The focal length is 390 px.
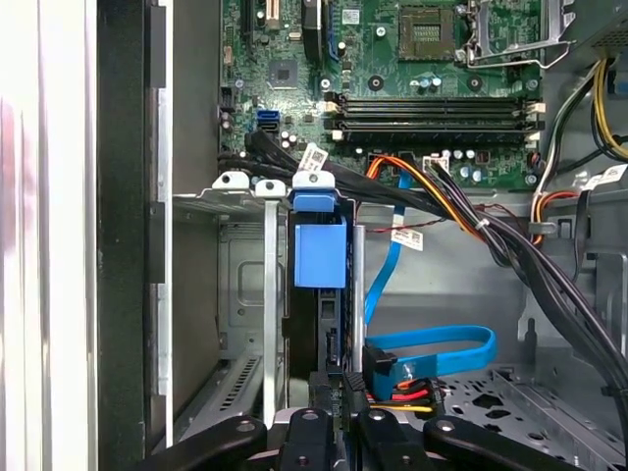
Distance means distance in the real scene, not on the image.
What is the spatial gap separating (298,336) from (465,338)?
0.085 m

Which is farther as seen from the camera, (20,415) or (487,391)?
(20,415)

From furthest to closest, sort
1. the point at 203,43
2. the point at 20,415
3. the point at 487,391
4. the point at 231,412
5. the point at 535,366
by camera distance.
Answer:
the point at 20,415 > the point at 535,366 > the point at 487,391 > the point at 203,43 > the point at 231,412

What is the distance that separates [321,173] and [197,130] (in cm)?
12.1

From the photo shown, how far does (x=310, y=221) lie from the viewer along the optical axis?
163 millimetres

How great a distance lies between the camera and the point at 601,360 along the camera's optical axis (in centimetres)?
18.6

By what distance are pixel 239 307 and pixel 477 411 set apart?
188mm

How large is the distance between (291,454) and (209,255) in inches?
8.39

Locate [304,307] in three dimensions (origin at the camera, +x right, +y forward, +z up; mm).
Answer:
(-3, 166, -28)

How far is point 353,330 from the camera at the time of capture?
17.2 cm

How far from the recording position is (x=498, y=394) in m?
0.278

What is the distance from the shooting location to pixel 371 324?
1.052ft

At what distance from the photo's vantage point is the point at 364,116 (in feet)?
0.947

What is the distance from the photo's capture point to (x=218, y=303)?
31.4 cm

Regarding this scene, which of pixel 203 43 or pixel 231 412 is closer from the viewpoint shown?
pixel 231 412

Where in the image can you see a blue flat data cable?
(437, 347)

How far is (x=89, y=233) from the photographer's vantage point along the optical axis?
12.89 inches

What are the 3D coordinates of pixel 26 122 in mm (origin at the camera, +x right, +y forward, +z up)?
(-245, 328, 102)
